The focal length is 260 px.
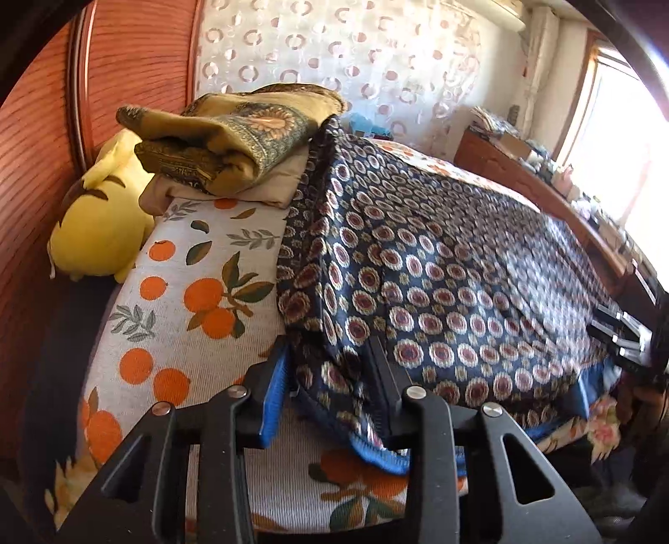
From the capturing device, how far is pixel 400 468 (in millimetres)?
97

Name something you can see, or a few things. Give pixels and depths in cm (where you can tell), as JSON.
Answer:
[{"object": "folded olive blanket", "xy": [233, 137], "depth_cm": 15.4}, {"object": "yellow plush toy", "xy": [100, 227]}]

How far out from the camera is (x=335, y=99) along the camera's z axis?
30.4 centimetres

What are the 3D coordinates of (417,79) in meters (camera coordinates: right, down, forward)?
(0.766, -1.741, 1.610)

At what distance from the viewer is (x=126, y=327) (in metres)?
0.12

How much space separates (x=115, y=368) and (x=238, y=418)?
9.7 cm

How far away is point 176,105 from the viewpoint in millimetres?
808

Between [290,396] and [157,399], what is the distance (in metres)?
0.07

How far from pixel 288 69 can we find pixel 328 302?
221.9 cm

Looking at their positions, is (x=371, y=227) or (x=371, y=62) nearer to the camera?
(x=371, y=227)

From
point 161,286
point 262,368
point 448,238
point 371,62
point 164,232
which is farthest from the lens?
point 371,62

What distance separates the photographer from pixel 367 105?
5.975ft

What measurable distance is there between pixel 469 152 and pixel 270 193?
253.6 cm

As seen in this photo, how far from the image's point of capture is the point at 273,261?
0.17 metres

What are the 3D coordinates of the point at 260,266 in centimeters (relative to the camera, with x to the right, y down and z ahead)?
(-4.5, -1.0, 16.8)

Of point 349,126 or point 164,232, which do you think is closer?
point 164,232

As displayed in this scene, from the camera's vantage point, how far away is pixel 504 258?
0.23 m

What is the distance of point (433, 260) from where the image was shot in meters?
0.19
